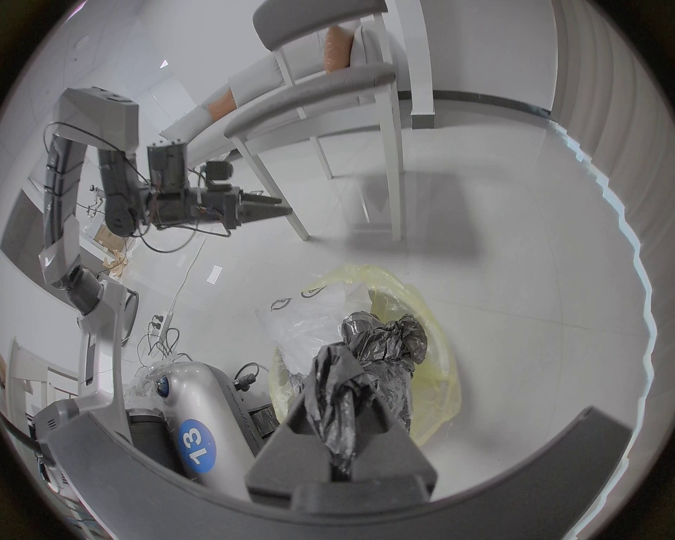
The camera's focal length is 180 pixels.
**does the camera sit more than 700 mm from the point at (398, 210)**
No.

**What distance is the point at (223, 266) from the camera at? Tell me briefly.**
The distance between the lens and the point at (223, 266) is 762 mm.

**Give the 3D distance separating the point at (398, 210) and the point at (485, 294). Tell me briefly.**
The estimated distance from the point at (485, 294) to the point at (398, 210) is 320 mm.

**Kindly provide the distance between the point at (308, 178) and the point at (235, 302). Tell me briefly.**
The distance of the point at (308, 178) from the point at (235, 302) is about 696 mm.

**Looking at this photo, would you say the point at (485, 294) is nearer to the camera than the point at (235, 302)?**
Yes.

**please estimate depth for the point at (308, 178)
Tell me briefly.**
The point at (308, 178) is at a depth of 889 mm.

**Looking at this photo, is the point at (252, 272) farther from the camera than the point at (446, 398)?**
Yes.

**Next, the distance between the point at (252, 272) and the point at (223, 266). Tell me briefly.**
As the crow flies, the point at (252, 272) to the point at (223, 266) is 209 mm.

